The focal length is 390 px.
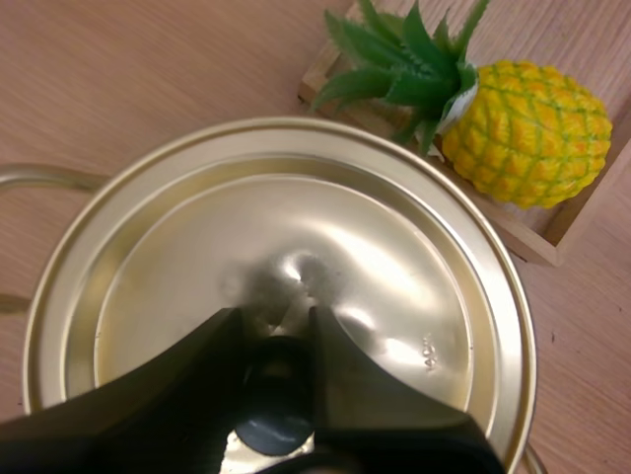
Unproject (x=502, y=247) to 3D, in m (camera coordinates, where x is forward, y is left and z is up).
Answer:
(0.129, -0.061, -0.004)

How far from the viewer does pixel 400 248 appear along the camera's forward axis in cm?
13.8

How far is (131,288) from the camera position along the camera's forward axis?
13.4cm

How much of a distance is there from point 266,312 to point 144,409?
7.2cm

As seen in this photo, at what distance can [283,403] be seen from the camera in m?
0.112

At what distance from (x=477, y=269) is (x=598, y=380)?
170 mm

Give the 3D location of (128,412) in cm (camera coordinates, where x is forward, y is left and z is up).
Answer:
(6.4, 3.2, -3.0)

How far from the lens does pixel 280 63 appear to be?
0.197 metres

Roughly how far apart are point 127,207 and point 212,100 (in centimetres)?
9.1

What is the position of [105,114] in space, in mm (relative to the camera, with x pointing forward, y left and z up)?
(190, 108, 61)

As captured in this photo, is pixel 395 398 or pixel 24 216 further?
pixel 24 216

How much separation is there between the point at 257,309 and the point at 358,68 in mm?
96

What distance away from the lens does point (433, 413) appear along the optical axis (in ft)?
0.199

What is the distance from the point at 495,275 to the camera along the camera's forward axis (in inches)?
5.17

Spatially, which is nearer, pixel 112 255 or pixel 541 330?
pixel 112 255

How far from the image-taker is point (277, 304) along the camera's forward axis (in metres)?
0.137

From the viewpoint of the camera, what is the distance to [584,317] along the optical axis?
0.227 m

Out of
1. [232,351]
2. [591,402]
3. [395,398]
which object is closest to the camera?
[395,398]

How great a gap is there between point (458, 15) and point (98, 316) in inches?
8.47

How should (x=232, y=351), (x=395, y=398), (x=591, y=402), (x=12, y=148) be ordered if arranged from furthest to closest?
(x=591, y=402) > (x=12, y=148) > (x=232, y=351) > (x=395, y=398)

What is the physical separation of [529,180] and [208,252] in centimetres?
13.0

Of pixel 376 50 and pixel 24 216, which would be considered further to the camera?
pixel 24 216

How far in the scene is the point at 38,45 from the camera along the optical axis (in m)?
0.184
